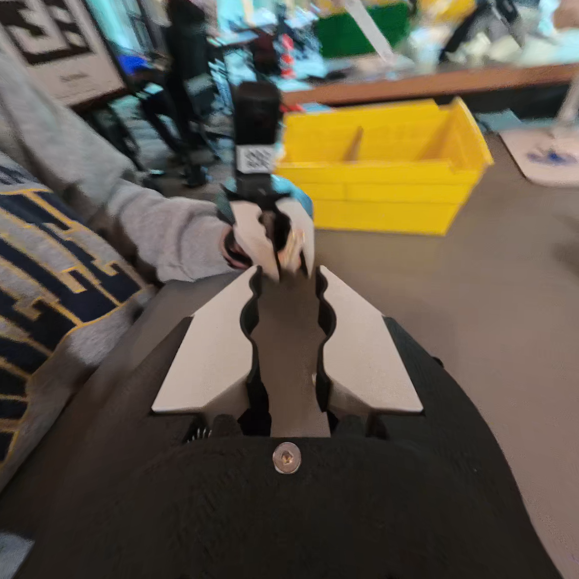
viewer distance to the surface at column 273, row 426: 20.5 centimetres
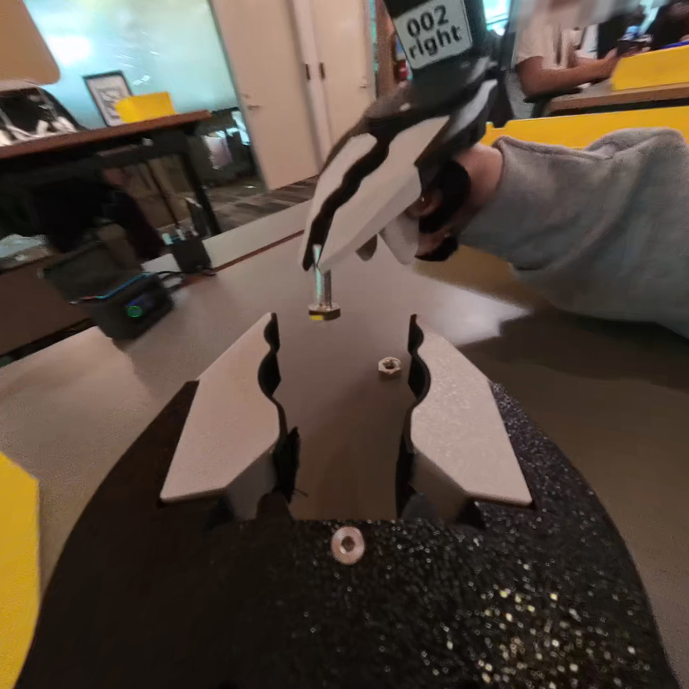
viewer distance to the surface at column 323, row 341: 27.6 centimetres
